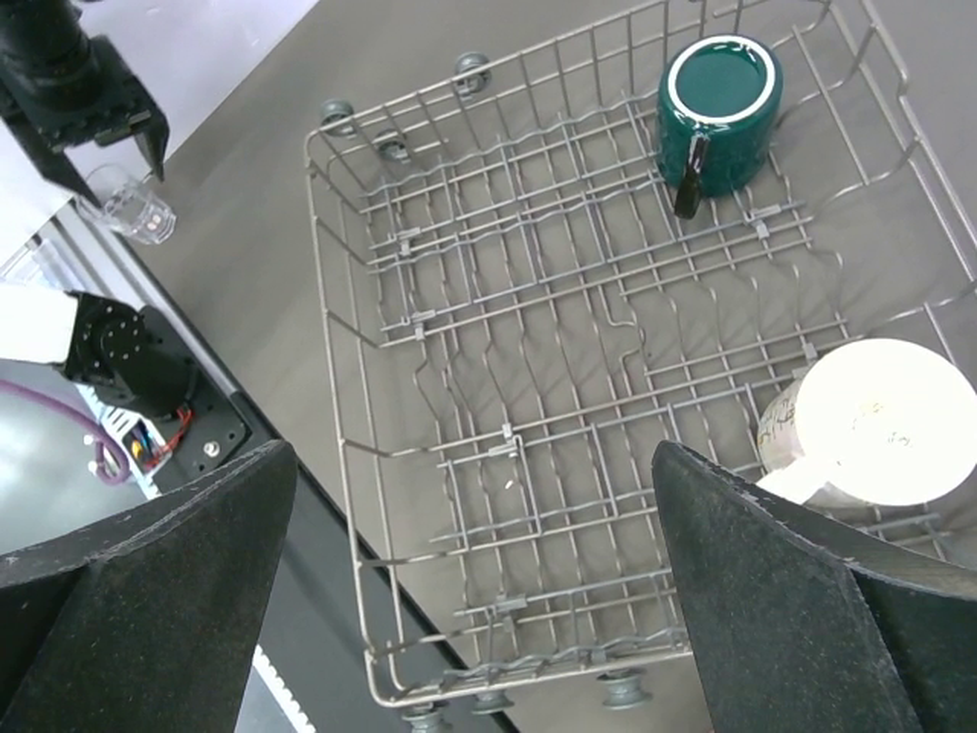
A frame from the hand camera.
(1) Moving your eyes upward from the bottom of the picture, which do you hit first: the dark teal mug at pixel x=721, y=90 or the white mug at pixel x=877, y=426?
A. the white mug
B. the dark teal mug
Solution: A
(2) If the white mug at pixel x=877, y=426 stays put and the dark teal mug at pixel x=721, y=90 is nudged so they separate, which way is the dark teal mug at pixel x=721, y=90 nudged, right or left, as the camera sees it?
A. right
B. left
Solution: B
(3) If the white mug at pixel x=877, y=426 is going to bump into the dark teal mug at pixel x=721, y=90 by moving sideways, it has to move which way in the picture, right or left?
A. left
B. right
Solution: A
